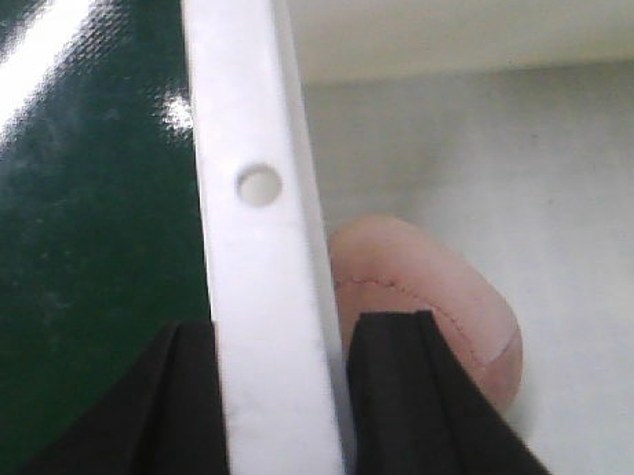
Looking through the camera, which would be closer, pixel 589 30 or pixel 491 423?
pixel 491 423

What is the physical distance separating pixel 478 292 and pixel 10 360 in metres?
0.20

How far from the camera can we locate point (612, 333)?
1.091 ft

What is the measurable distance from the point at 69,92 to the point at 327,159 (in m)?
0.14

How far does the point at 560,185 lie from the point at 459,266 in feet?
0.39

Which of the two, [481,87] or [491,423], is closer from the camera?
[491,423]

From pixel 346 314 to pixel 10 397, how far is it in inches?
6.17

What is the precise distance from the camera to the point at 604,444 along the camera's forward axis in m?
0.32

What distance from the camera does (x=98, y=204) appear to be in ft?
1.08

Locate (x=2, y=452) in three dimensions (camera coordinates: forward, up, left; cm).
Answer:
(29.4, -9.1, 13.3)

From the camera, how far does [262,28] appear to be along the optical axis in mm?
114

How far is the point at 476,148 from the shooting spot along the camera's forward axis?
34.7cm

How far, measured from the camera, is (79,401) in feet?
0.99

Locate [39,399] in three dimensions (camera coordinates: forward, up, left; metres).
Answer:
(0.301, -0.070, 0.121)

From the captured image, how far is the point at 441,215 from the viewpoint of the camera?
1.103ft

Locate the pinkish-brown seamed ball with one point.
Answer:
[447, 315]

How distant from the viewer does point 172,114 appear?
0.35 metres

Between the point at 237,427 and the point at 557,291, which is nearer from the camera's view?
the point at 237,427
